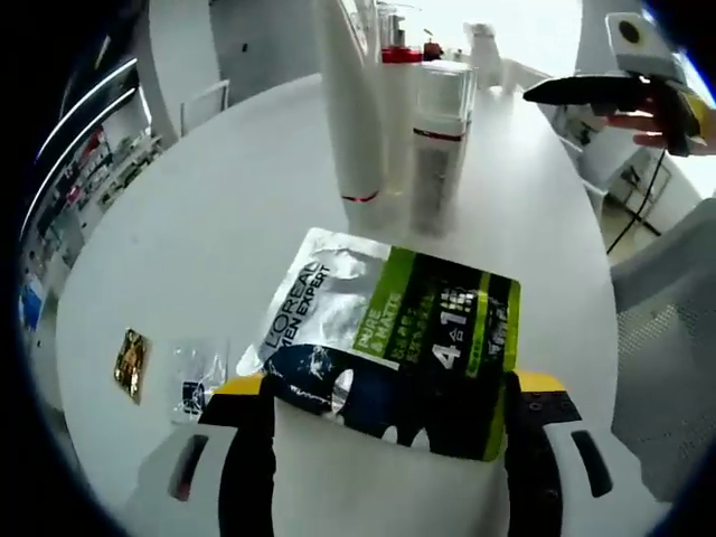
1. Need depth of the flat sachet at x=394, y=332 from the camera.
It's roughly 132 mm from the lens.
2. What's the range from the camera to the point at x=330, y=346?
That's 128 mm.
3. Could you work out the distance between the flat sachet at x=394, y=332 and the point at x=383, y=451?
I'd say 68 mm.
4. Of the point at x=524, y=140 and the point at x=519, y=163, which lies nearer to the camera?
Pretty sure it's the point at x=519, y=163.
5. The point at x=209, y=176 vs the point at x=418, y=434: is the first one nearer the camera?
no
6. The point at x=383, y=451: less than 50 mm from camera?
no
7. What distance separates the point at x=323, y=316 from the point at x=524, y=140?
Estimated: 418 mm.
